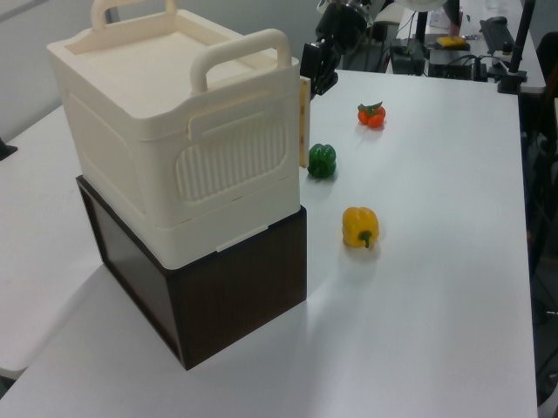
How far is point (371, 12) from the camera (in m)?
0.876
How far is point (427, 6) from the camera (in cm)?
87.2
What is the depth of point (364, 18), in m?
0.892
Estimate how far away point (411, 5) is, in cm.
88.0
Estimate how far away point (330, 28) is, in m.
0.871
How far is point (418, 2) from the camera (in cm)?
86.1
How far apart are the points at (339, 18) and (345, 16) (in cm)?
1.0
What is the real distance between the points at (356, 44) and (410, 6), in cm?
10.9
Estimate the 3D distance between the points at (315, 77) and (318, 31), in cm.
8.0
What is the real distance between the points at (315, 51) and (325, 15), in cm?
8.7
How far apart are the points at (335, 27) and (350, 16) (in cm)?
3.1
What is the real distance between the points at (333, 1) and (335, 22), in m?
0.048
